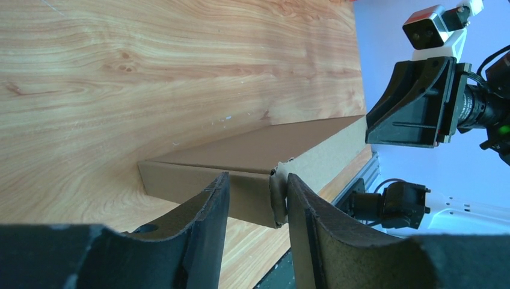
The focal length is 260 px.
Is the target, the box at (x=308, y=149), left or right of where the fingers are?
right

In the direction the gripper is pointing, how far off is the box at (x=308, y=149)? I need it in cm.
2.7 centimetres

